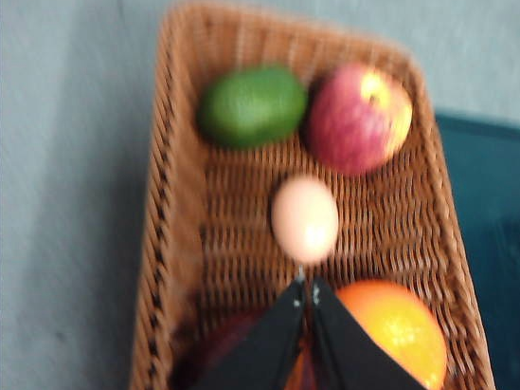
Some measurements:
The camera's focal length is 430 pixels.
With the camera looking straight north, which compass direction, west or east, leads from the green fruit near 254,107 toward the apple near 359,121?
East

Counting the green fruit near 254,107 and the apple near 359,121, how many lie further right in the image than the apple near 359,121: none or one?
None

